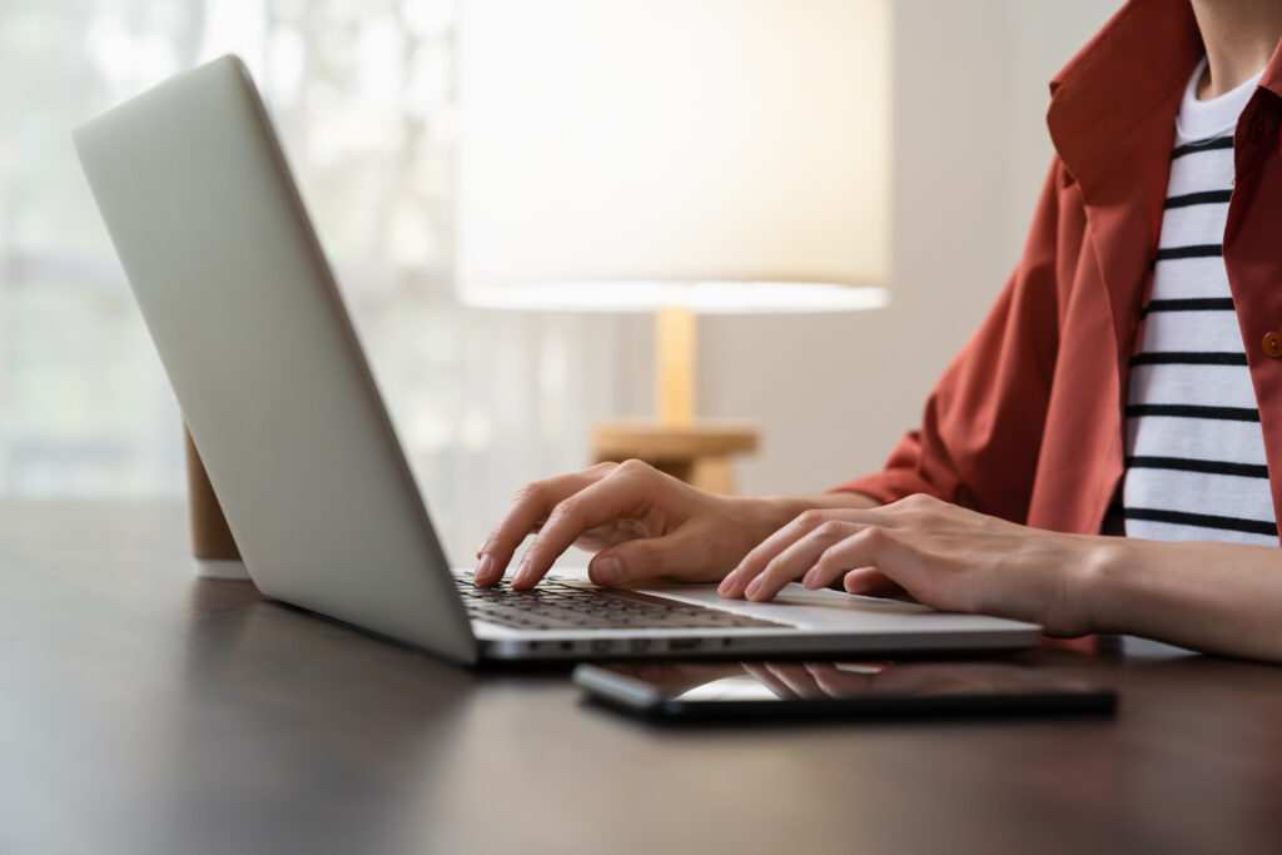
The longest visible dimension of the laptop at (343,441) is 14 inches.
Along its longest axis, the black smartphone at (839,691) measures 6 inches.
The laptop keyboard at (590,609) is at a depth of 30 inches.
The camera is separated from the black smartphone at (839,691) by 24 inches.
